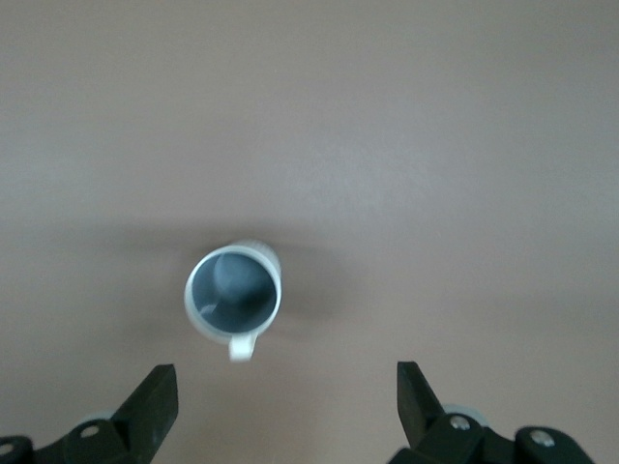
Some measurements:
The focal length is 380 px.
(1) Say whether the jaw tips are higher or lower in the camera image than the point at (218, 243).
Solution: Lower.
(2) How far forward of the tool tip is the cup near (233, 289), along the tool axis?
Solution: About 255 mm.
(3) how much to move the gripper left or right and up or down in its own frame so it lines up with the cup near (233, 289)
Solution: Left 75 mm; down 33 mm.
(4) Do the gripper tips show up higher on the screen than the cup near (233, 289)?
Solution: No.
